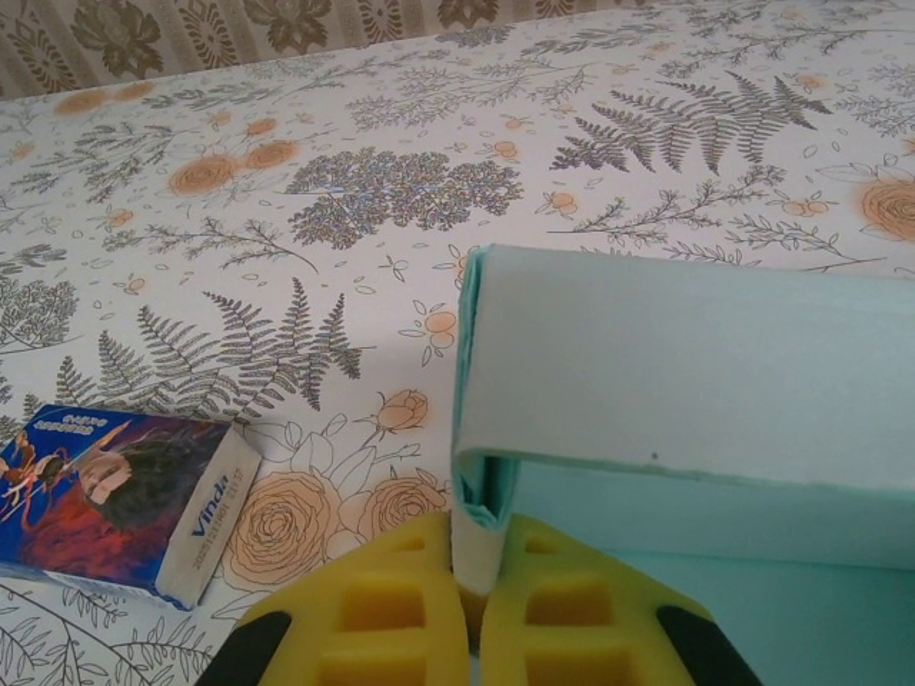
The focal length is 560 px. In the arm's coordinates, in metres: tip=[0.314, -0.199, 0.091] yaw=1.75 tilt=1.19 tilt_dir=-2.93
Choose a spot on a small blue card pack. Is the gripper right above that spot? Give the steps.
Small blue card pack: at (122, 503)
Going straight down, the gripper lands at: (473, 547)
Offset right in the picture ~ -0.106 m
Offset up in the picture ~ 0.037 m
Picture right, in the arm's axes = (cos(yaw), sin(yaw)) = (cos(1.75), sin(1.75)) = (-0.178, 0.984)
Picture up, in the arm's axes = (-sin(yaw), cos(yaw)) = (-0.984, -0.178)
Move = offset right * picture right + offset up * picture up = -0.106 * (-0.178, 0.984) + 0.037 * (-0.984, -0.178) = (-0.018, -0.111) m
Target = tip + move = (0.314, -0.199) + (-0.018, -0.111) = (0.296, -0.310) m
Length of the move = sqrt((-0.018)**2 + (-0.111)**2) = 0.112 m
Lined up (within 0.02 m)? 0.112 >= 0.02, so no
